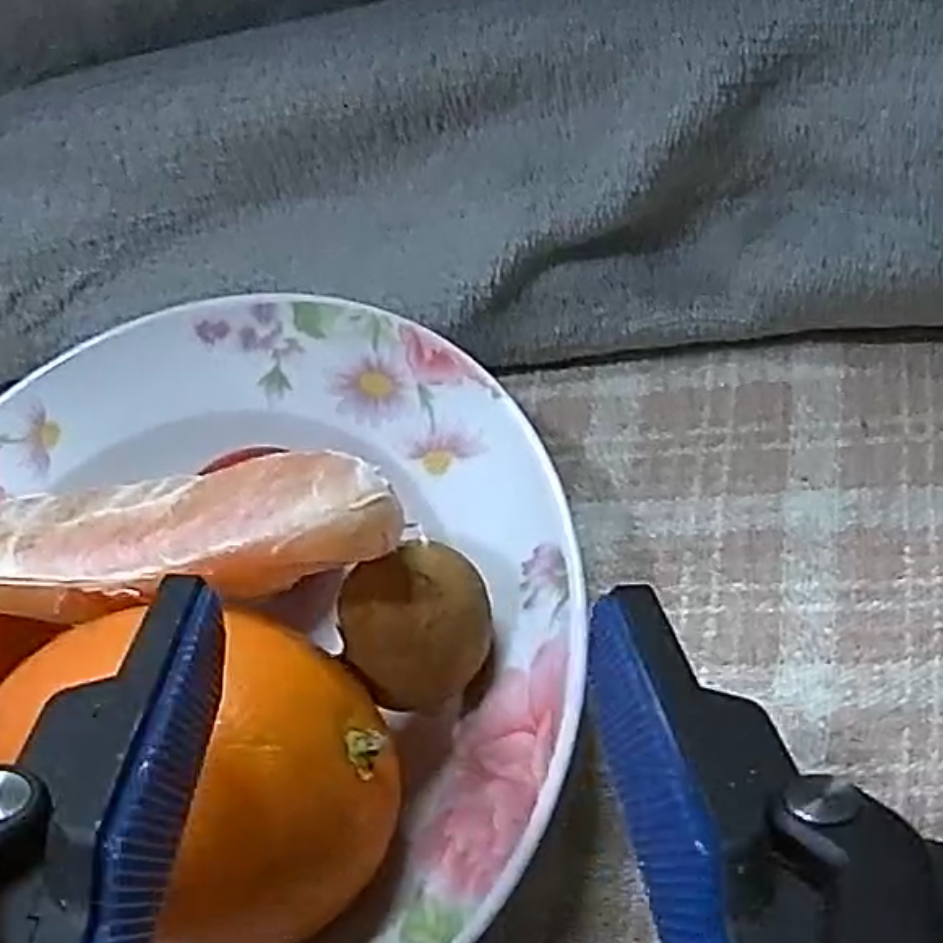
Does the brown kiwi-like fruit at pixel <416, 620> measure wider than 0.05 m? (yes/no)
no

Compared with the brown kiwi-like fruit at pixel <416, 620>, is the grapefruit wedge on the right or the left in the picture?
left

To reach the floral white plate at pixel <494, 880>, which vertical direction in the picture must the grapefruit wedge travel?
down

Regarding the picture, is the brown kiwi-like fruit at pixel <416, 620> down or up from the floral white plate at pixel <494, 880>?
up

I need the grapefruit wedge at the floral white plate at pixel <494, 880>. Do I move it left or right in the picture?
right

